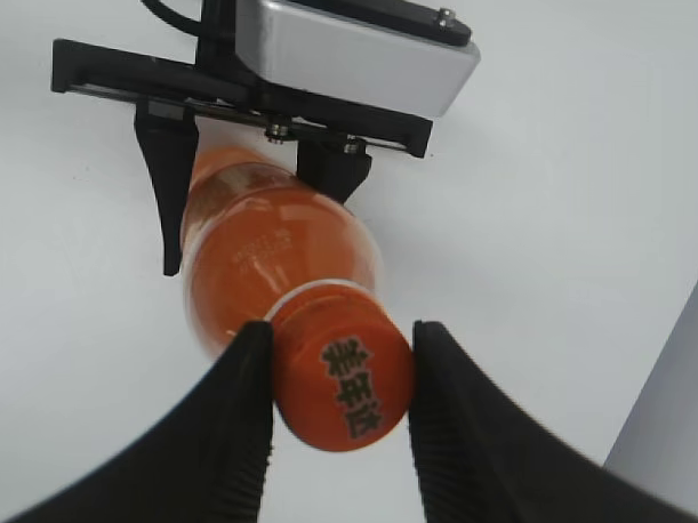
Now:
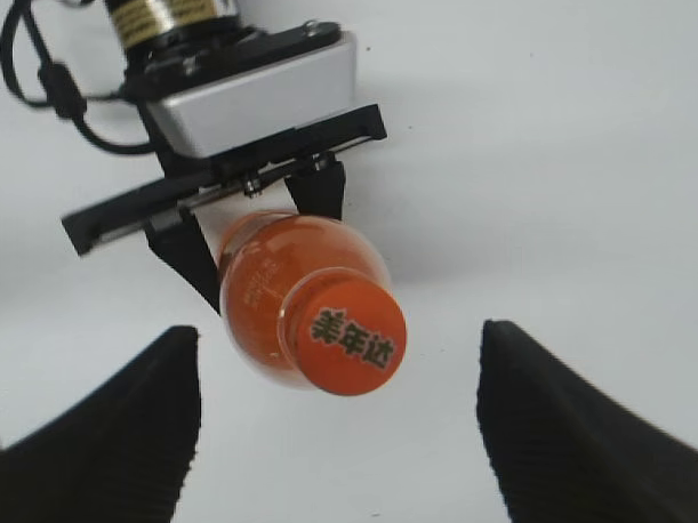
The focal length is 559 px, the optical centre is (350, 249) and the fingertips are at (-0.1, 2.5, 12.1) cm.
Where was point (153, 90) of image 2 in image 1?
out of view
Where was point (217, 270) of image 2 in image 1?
[190, 190]
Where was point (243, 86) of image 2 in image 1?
[352, 34]
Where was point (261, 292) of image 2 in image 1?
[257, 261]
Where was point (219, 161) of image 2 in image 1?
[266, 89]
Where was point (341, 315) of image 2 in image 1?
[364, 357]
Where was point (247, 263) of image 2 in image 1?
[251, 219]
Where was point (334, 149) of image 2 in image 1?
[368, 139]
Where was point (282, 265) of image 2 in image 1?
[295, 245]
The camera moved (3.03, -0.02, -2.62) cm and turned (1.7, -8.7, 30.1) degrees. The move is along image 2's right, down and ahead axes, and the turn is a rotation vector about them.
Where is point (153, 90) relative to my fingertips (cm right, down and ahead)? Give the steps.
In image 1: out of view, so can't triangulate
Depth by eye ≈ 18.4 cm
Right of the camera = (x − centre x) × depth / focal length = (153 − 350) × 18.4 / 559 = -6.5 cm
Down from the camera = (y − centre y) × depth / focal length = (90 − 249) × 18.4 / 559 = -5.2 cm
From the fingertips = (right, down, depth) − fingertips = (-6.5, -5.2, 18.4) − (-0.1, 2.5, 12.1) = (-6.4, -7.7, 6.3) cm
Between the fingers? no
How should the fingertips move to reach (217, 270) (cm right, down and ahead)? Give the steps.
In image 1: (190, 190)
Lens distortion: small
Without the rotation = (190, 190) rotated by (-1.7, 8.7, -30.1) degrees = (272, 271)
Shift in x = 272 − 217 = 55 px
Pixels from centre = 272 − 350 = -78 px
Depth = (focal length × move right − pixels from centre × move ahead) / shift = (559 × 3.03 − (-78) × (-2.62)) / 55 = (1693.77 − 204.36) / 55 = 1489.41 / 55 = 27.1 cm
Right of the camera = (x − centre x) × depth / focal length = (217 − 350) × 27.1 / 559 = -6.4 cm
Down from the camera = (y − centre y) × depth / focal length = (270 − 249) × 27.1 / 559 = 1.0 cm
From the fingertips = (right, down, depth) − fingertips = (-6.4, 1.0, 27.1) − (-0.1, 2.5, 12.1) = (-6.3, -1.5, 15.0) cm
Between the fingers? no
